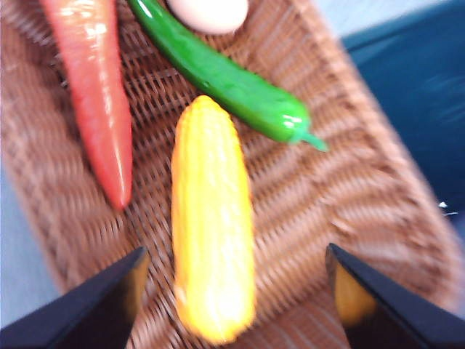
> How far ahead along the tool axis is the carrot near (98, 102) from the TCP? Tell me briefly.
9.6 cm more.
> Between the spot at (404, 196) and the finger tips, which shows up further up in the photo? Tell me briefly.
The spot at (404, 196) is further up in the photo.
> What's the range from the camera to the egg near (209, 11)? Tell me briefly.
Its depth is about 22.8 cm.
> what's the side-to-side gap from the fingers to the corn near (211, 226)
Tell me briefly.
Roughly 1.5 cm to the left for the corn near (211, 226).
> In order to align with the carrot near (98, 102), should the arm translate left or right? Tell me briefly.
Left!
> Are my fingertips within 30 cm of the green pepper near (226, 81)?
Yes.
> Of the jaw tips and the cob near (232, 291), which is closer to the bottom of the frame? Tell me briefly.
The cob near (232, 291) is nearer the bottom of the frame than the jaw tips.
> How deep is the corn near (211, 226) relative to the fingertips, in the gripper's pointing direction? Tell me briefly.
Approx. 5.4 cm.
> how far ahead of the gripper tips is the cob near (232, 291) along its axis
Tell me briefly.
3.5 cm forward.
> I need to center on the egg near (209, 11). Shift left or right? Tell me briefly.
Left for the egg near (209, 11).
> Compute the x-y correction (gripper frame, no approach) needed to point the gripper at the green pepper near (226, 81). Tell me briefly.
It's 0.9 cm to the left and 5.2 cm up.
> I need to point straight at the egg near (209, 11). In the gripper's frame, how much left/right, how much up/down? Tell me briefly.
It's 2.1 cm to the left and 9.7 cm up.
